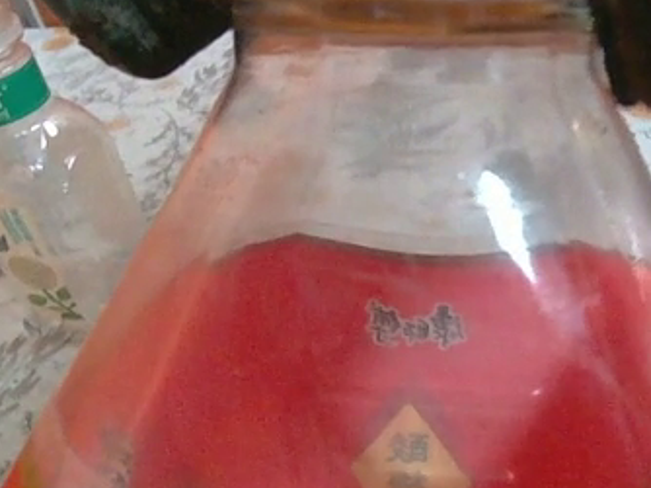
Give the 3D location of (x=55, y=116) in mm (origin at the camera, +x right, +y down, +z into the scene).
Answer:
(-116, -55, 345)

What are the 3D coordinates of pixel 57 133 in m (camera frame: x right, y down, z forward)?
(-0.115, -0.048, 0.343)

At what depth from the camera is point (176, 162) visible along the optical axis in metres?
0.508

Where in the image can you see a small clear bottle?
[24, 176]

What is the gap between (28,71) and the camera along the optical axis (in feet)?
1.077

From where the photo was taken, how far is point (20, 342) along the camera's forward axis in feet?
1.310

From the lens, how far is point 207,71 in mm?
604

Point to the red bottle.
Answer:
[414,459]

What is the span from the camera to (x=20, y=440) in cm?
34.9

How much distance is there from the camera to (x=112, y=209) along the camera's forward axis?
373 mm

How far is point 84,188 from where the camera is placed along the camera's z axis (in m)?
0.356

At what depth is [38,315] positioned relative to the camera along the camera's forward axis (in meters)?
0.413
